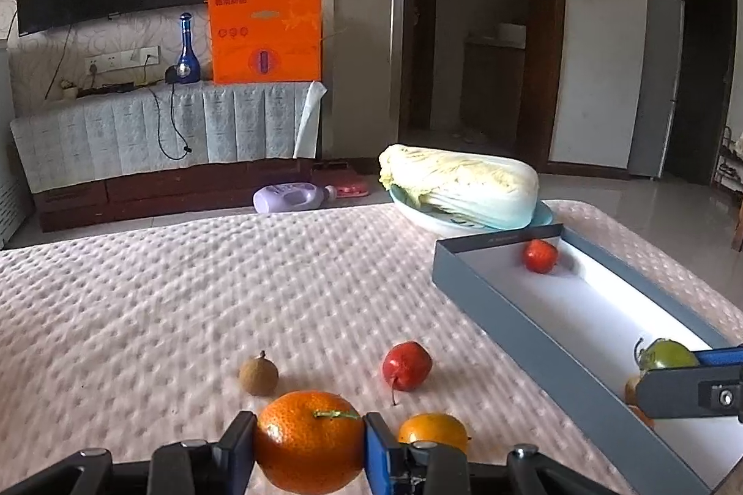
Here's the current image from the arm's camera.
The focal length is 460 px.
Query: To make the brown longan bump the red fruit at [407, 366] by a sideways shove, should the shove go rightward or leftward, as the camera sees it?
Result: rightward
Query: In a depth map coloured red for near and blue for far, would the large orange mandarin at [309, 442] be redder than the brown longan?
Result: yes
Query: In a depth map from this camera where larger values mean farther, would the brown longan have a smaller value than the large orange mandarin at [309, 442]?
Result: no
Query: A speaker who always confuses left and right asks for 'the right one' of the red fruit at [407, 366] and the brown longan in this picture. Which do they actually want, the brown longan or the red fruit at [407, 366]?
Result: the brown longan
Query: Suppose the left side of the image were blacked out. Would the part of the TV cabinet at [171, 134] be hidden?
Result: yes
